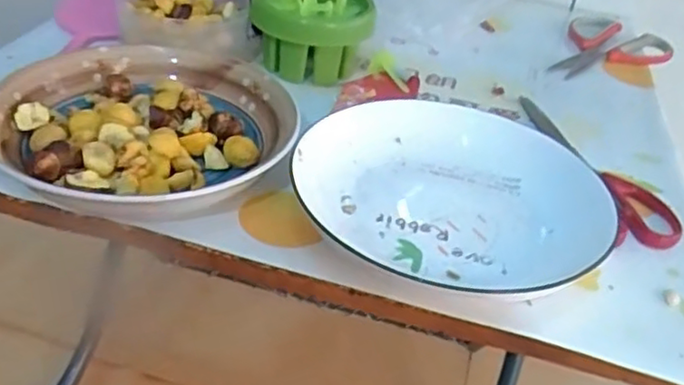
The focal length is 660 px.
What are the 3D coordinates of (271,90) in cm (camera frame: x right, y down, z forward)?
(-5.2, -7.5, 48.3)

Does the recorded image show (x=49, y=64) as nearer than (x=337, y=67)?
Yes

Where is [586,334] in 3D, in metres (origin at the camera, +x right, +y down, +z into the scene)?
(0.136, 0.079, 0.365)

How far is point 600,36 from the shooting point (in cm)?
71.5

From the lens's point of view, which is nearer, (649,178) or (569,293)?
(569,293)

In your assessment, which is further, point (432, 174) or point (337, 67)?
point (337, 67)

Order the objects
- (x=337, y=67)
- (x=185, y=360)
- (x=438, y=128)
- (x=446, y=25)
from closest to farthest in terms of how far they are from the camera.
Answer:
(x=438, y=128)
(x=337, y=67)
(x=446, y=25)
(x=185, y=360)

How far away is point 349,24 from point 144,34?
0.544 feet

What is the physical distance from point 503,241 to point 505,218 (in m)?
0.024

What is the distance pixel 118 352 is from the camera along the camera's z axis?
88.6 centimetres

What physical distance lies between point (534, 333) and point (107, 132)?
11.06 inches

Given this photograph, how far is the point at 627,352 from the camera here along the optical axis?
358 mm

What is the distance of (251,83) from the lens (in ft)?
1.616

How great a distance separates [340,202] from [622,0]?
56.0cm

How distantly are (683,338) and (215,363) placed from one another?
0.660 metres

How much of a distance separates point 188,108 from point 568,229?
0.856 ft

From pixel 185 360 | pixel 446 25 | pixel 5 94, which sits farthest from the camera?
pixel 185 360

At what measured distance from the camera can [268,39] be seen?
0.557 meters

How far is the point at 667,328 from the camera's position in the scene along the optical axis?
14.79 inches

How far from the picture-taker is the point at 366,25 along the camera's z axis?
1.811ft

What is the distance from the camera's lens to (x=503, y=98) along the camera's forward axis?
58.9cm

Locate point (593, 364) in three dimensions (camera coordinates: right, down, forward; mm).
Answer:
(137, 94, 357)

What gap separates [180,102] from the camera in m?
0.447
